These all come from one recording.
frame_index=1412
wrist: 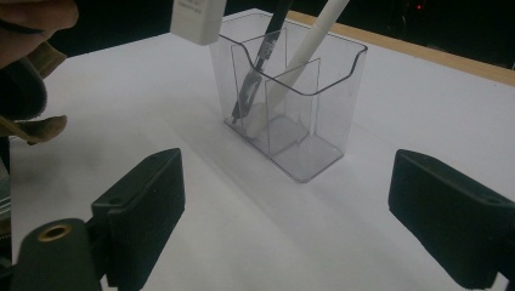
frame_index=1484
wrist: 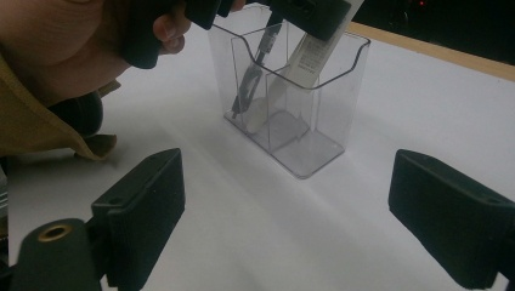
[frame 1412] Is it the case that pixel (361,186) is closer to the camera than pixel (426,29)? Yes
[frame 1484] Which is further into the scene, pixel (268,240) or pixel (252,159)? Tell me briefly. Pixel (252,159), I'd say.
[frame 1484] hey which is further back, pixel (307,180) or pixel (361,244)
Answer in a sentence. I think pixel (307,180).
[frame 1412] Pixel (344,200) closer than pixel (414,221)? No
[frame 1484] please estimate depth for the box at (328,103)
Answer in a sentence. The camera is 0.180 meters from the box at (328,103).
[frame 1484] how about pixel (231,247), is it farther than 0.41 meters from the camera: No
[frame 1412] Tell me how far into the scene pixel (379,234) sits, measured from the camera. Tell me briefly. Around 0.184 meters.
